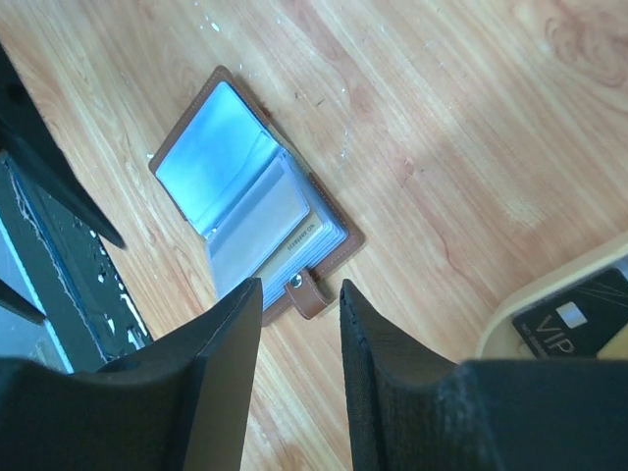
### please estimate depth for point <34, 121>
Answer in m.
0.187 m

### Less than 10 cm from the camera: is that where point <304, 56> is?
No

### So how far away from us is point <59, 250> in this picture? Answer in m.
0.417 m

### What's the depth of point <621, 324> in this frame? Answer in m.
0.193 m

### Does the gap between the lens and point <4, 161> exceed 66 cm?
No

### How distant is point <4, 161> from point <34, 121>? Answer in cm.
32.7 cm

